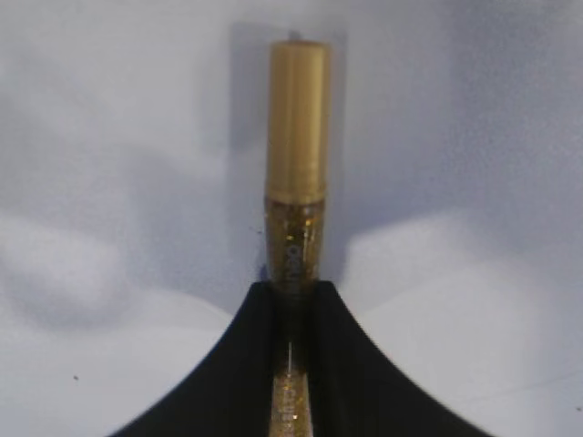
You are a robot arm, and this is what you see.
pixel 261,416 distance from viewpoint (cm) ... 7.3
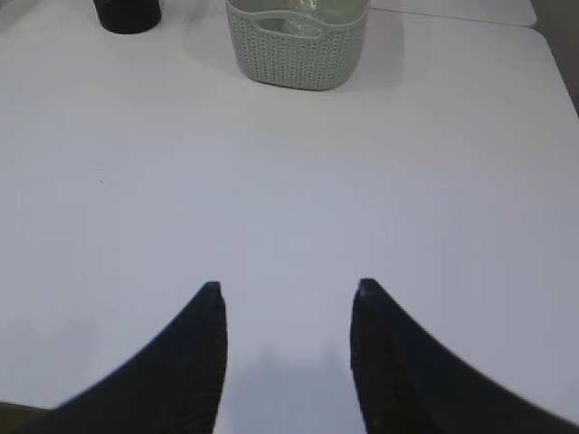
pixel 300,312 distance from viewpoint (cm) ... 35.1
